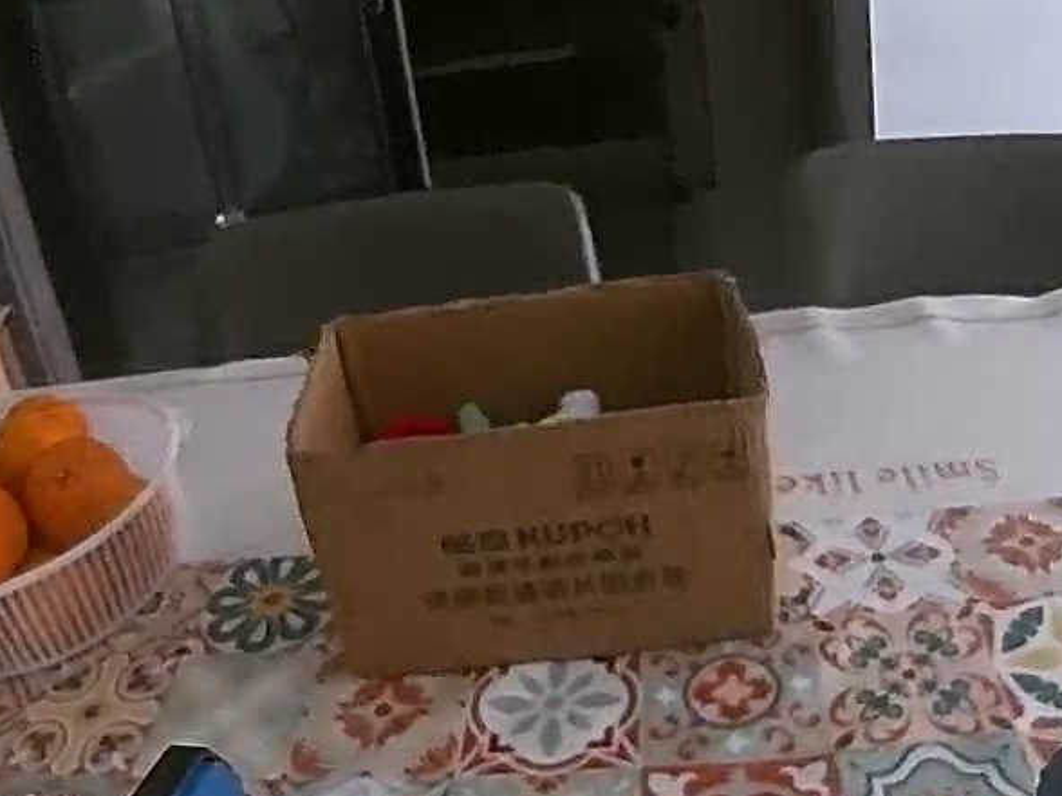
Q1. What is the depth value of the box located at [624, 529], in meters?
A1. Maybe 0.552 meters.

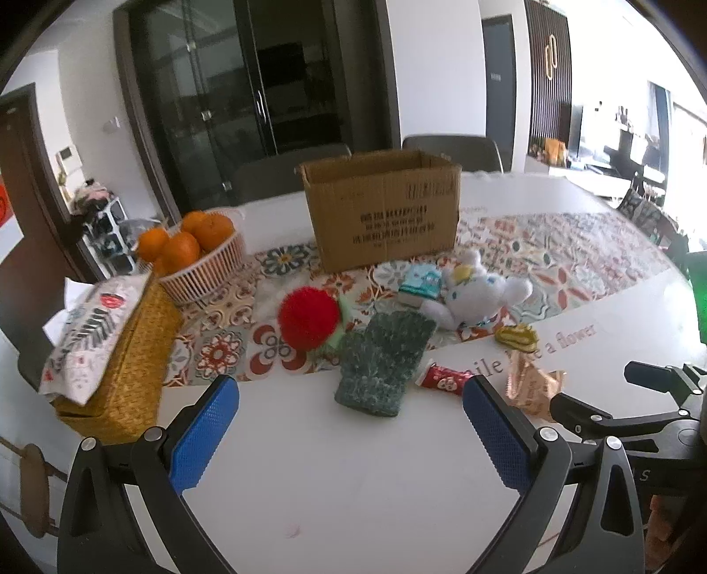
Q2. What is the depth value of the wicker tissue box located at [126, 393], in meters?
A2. Maybe 0.234 meters.

